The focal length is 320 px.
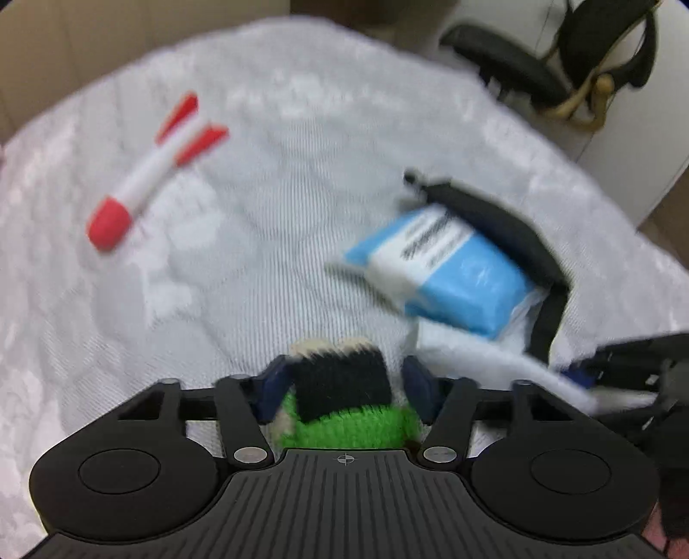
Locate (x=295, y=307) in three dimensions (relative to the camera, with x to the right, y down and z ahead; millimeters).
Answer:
(-33, 15, 211)

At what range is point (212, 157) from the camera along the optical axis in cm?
27.9

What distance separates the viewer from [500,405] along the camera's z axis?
0.086 meters

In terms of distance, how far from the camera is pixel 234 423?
73 mm

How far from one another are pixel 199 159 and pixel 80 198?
14.6cm

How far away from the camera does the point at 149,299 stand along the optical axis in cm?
20.1

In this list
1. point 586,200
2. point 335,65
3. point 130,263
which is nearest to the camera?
point 130,263

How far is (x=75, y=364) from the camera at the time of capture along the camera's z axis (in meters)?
0.168

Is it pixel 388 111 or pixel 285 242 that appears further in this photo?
pixel 388 111

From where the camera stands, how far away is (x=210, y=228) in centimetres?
23.6

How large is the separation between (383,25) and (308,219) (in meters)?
1.651

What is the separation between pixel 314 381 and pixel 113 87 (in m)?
0.618

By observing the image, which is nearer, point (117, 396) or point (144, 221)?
point (117, 396)

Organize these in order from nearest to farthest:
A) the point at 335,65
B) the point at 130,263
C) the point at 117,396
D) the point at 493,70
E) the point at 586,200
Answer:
1. the point at 117,396
2. the point at 130,263
3. the point at 586,200
4. the point at 335,65
5. the point at 493,70

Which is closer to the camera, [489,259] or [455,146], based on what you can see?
[489,259]

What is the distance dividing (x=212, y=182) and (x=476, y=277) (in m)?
0.230

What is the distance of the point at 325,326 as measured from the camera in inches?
8.11

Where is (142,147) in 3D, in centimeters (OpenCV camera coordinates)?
(-23.0, -15.7, 28.9)

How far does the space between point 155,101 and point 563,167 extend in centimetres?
57.0

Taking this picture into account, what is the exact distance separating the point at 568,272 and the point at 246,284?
27.5 cm

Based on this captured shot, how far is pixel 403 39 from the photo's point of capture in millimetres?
1243

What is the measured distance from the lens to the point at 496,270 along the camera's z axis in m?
0.187

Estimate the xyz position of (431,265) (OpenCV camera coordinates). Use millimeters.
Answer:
(49, -11, 181)
